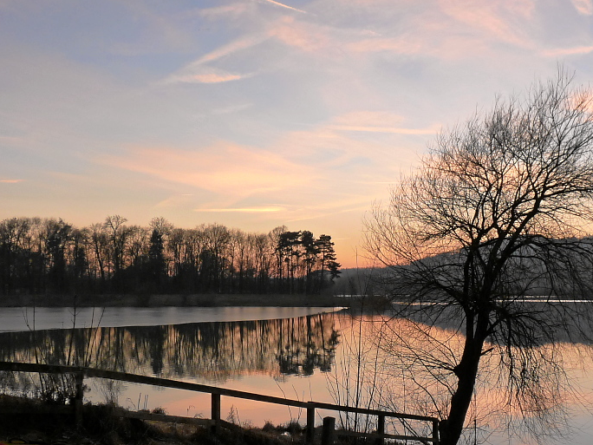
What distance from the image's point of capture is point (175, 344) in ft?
95.3

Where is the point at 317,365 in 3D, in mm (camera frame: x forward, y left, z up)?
(24413, -958, -6480)

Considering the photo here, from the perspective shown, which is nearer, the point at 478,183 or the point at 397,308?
the point at 478,183

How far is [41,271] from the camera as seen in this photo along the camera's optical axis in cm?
7298

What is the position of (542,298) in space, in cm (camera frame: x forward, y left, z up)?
(1339, -601, -188)

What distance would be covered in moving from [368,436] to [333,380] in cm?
1018

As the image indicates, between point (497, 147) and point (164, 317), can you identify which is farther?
point (164, 317)

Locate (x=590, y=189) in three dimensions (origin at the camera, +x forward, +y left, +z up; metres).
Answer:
(13.18, -7.02, 0.78)

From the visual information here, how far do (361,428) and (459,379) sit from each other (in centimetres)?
345

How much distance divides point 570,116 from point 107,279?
73.9 metres

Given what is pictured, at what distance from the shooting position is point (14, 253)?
73.9 meters

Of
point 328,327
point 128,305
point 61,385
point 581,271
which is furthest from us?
point 128,305

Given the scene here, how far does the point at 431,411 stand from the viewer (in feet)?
53.8

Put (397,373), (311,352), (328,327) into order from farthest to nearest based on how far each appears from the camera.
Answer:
(328,327)
(311,352)
(397,373)

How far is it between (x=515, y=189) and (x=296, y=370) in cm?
1292

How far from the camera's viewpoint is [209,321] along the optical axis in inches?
1737

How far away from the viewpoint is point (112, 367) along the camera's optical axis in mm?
19269

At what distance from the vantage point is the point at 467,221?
14.0m

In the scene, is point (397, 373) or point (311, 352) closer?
point (397, 373)

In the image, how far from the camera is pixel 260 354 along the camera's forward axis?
1081 inches

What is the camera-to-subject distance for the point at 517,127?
14057mm

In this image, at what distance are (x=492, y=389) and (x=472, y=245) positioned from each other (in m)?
8.69

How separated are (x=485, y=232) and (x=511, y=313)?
2105 millimetres
